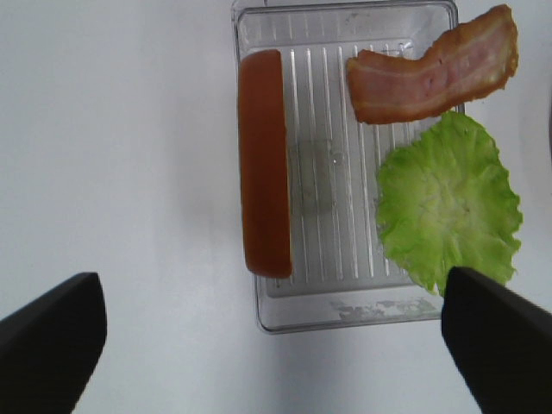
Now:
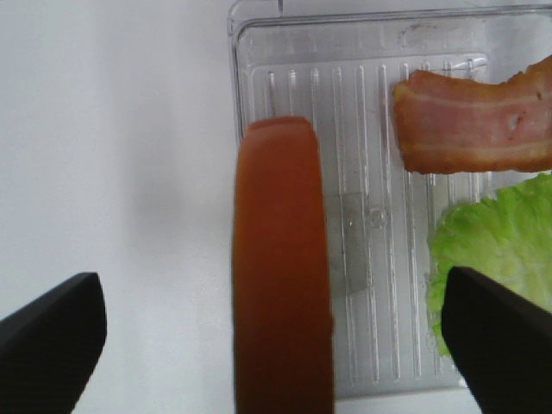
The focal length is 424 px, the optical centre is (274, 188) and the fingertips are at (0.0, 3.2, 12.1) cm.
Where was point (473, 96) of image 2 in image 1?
[403, 68]
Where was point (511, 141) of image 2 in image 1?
[427, 96]
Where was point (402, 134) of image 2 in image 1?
[353, 95]
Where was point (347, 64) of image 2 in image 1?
[314, 46]
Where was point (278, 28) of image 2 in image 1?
[264, 14]
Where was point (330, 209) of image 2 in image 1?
[304, 151]
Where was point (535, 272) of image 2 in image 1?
[445, 185]
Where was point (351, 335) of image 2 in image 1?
[321, 244]
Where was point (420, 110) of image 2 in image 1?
[365, 78]
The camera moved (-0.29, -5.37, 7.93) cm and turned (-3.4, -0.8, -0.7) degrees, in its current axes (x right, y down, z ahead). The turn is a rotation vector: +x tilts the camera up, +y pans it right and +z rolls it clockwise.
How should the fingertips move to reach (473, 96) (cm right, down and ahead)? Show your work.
In image 1: (403, 68)
Lens distortion: small
Without the rotation = (403, 68) rotated by (3.4, 0.8, 0.7) degrees = (414, 41)
Shift in x = 414 - 473 = -59 px
Pixels from centre = 414 - 274 = 140 px
Depth = (focal length * move right - pixels from centre * move ahead) / shift = (424 * (-0.29) - 140 * 7.93) / (-59) = (-122.96 - 1110.2) / (-59) = -1233.16 / (-59) = 20.9 cm
Right of the camera = (x - centre x) * depth / focal length = (473 - 274) * 20.9 / 424 = 9.8 cm
Down from the camera = (y - centre y) * depth / focal length = (96 - 188) * 20.9 / 424 = -4.5 cm
Offset = (right, down, depth) - fingertips = (9.8, -4.5, 20.9) - (0.0, 3.2, 12.1) = (9.8, -7.7, 8.8) cm
Would the fingertips close on that exact spot? no
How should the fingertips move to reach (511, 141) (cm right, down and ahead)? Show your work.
In image 1: (427, 96)
Lens distortion: small
Without the rotation = (427, 96) rotated by (3.4, 0.8, 0.7) degrees = (437, 71)
Shift in x = 437 - 511 = -74 px
Pixels from centre = 437 - 274 = 163 px
Depth = (focal length * move right - pixels from centre * move ahead) / shift = (424 * (-0.29) - 163 * 7.93) / (-74) = (-122.96 - 1292.59) / (-74) = -1415.55 / (-74) = 19.1 cm
Right of the camera ~ 10.5 cm
Down from the camera ~ -2.1 cm
Offset = (right, down, depth) - fingertips = (10.5, -2.1, 19.1) - (0.0, 3.2, 12.1) = (10.5, -5.3, 7.0) cm
Would the fingertips close on that exact spot? no
